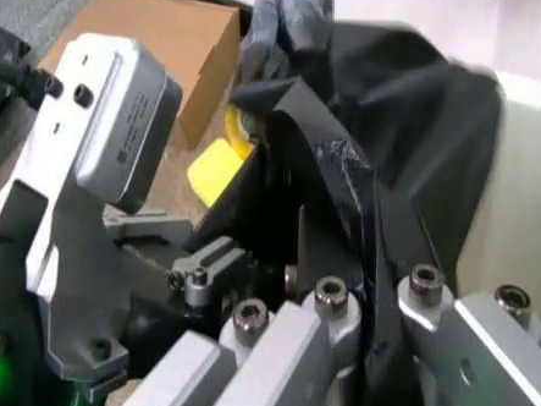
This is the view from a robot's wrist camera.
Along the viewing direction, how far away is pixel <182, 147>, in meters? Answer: 0.626 meters
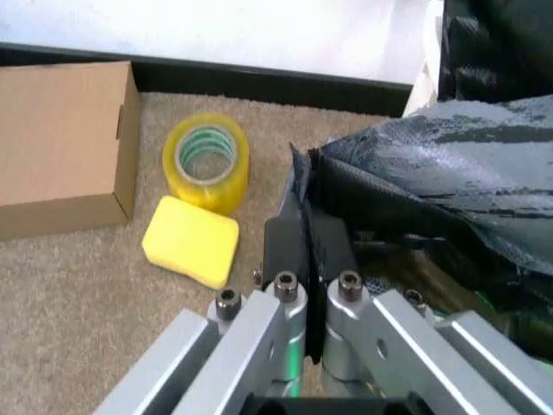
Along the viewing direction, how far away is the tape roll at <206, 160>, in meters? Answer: 0.444 meters
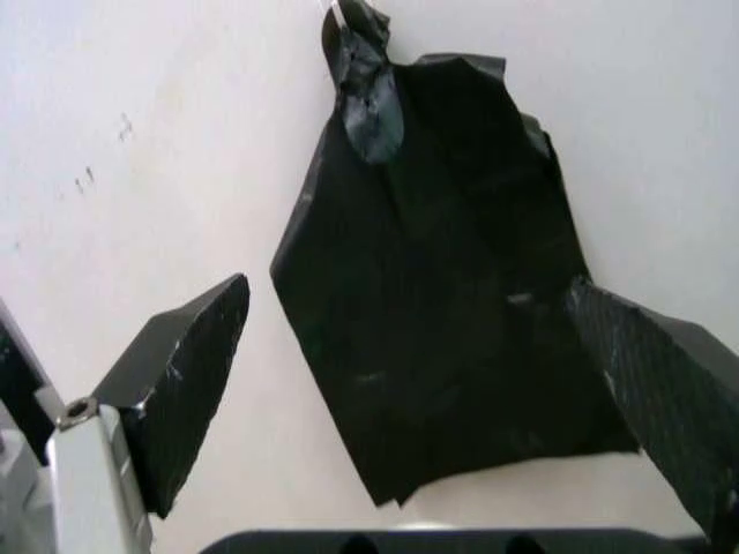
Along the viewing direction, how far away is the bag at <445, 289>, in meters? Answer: 0.407 meters
